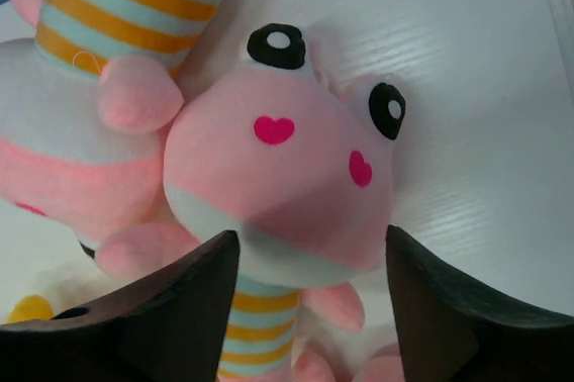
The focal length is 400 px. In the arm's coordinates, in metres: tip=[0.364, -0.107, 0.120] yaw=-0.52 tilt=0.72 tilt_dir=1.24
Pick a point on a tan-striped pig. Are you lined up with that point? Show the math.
Tan-striped pig: pixel (293, 183)
Spot straight below the gripper: (318, 227)
Gap right in the picture ≈ -0.008 m
Gap up in the picture ≈ 0.018 m
Picture right, in the arm's axes = (cos(yaw), sin(yaw)) = (cos(-0.52), sin(-0.52)) = (0.868, -0.497)
Picture up, in the arm's axes = (-sin(yaw), cos(yaw)) = (0.497, 0.868)
Move = gap right * picture right + gap up * picture up = -0.008 * (0.868, -0.497) + 0.018 * (0.497, 0.868) = (0.002, 0.020) m
Goal = tip + move = (0.364, -0.107) + (0.002, 0.020) = (0.366, -0.087) m
Distance to move = sqrt(0.002^2 + 0.020^2) = 0.02010 m
Lined up (within 0.02 m)? 0.02010 >= 0.02, so no
